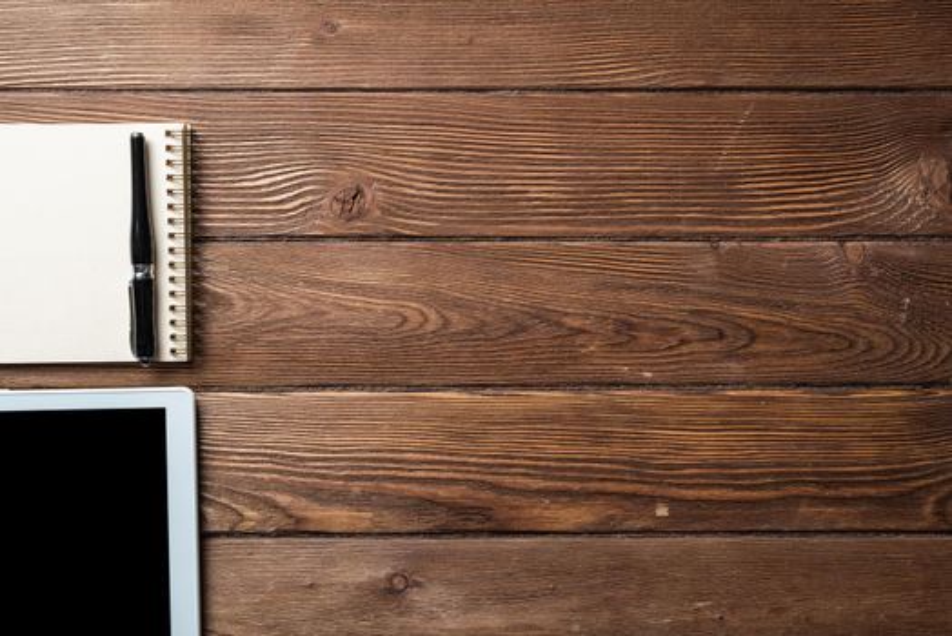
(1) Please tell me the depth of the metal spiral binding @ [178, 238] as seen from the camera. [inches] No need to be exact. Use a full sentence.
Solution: In camera coordinates, the metal spiral binding @ [178, 238] has a depth of 35 inches.
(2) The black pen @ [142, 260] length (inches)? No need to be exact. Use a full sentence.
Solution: The true length of the black pen @ [142, 260], not its pixel size, is 6 inches.
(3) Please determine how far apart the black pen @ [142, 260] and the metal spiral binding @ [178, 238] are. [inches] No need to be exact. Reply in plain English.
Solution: Straight-line distance, the black pen @ [142, 260] to the metal spiral binding @ [178, 238]: 1 inch.
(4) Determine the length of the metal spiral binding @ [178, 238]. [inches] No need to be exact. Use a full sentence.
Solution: At its longest, the metal spiral binding @ [178, 238] measures roughly 6 inches.
